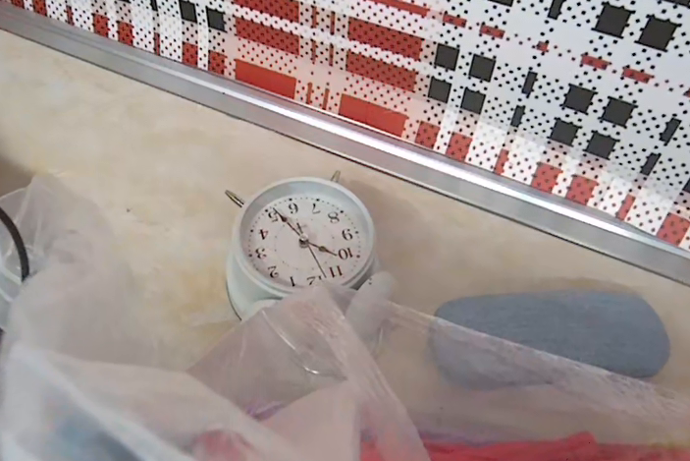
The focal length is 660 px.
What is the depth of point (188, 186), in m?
0.582
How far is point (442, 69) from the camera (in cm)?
55.2
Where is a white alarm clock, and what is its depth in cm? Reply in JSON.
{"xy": [304, 241], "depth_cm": 48.5}
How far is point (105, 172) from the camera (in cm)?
59.1
